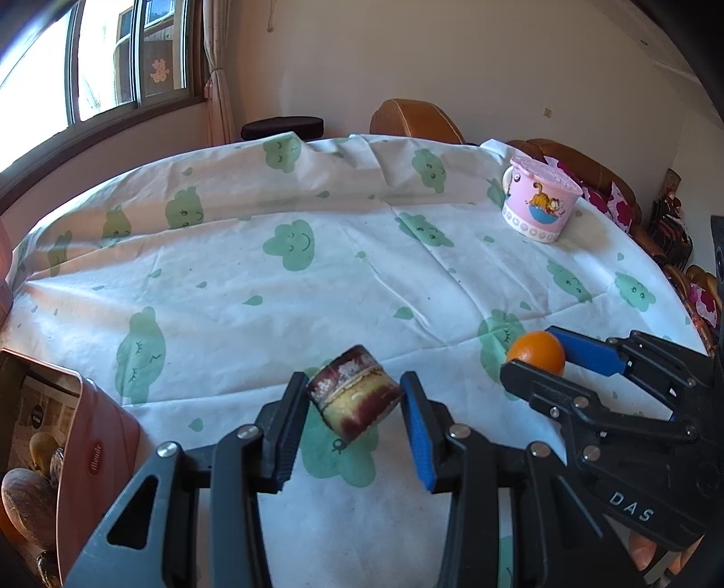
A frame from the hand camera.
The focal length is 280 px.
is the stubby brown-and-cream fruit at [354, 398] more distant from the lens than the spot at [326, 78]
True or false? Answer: false
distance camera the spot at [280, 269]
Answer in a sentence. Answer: The depth is 0.203 m.
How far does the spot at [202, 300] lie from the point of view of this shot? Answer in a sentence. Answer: The depth is 0.174 m.
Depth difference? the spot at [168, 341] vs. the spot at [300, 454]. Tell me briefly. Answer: 0.033 m.
